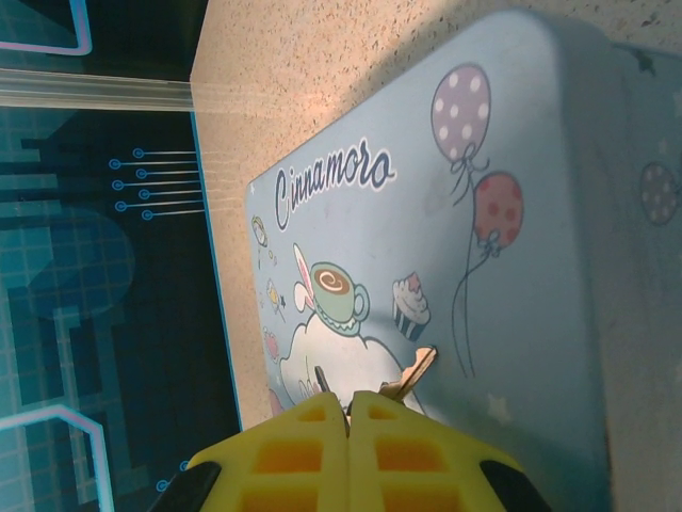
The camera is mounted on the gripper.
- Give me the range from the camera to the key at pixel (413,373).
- 10.1 centimetres
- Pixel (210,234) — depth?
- 75.2 centimetres
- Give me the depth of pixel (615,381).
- 6.6 centimetres
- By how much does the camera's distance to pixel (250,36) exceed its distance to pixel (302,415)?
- 32.0 centimetres
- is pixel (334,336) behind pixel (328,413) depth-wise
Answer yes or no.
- yes
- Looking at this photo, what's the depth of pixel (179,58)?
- 67.4 centimetres
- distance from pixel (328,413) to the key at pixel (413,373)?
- 2.8 centimetres
